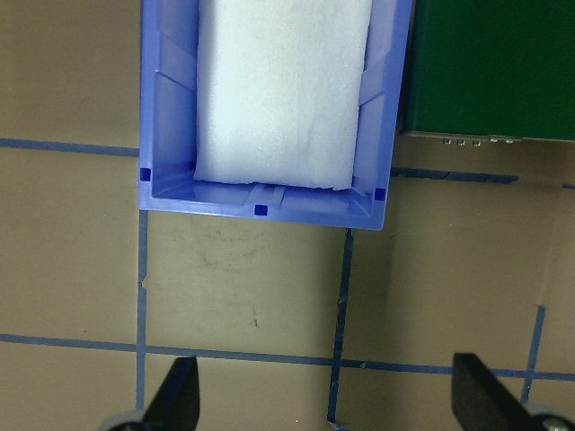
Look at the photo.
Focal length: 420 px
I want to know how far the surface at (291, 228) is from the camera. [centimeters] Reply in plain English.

Roughly 48.1 cm.

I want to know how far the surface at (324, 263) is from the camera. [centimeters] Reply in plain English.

Roughly 48.8 cm.

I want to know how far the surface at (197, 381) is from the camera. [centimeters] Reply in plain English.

Roughly 14.7 cm.

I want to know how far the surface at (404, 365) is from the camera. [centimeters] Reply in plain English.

Roughly 51.1 cm.

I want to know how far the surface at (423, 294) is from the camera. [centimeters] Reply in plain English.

Roughly 49.5 cm.

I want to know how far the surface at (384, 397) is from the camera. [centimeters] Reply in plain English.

Roughly 51.8 cm.

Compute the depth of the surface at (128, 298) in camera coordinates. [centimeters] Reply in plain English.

Somewhere near 49.6 cm.

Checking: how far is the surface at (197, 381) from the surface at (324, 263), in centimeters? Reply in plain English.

Roughly 34.9 cm in a straight line.

